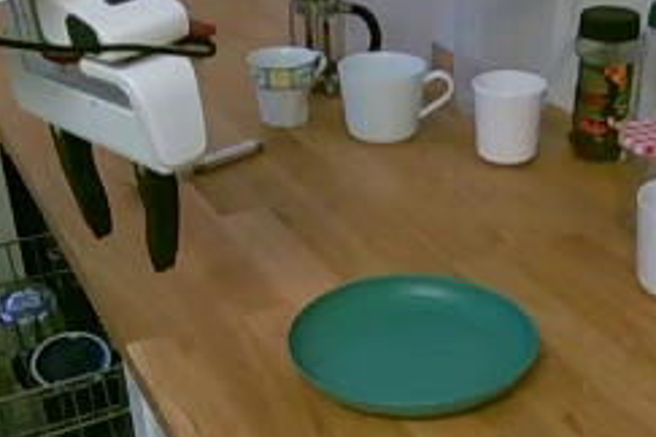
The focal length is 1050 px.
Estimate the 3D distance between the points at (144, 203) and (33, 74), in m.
0.129
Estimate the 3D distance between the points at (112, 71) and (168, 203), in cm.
11.5
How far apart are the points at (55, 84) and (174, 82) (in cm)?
12.4
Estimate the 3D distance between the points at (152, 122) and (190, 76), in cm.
4.1
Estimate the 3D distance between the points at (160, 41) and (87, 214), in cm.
20.3
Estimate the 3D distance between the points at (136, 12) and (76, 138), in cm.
15.8
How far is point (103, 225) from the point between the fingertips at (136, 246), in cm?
4.1
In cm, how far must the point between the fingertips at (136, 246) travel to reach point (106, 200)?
4.8
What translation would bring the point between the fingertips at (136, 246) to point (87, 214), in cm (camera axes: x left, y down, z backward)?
4.0, -2.6, -0.7
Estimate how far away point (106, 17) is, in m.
0.653
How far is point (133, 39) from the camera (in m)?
0.651
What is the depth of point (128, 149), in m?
0.711
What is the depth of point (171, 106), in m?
0.676
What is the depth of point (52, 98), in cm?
75.7
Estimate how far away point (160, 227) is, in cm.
75.9
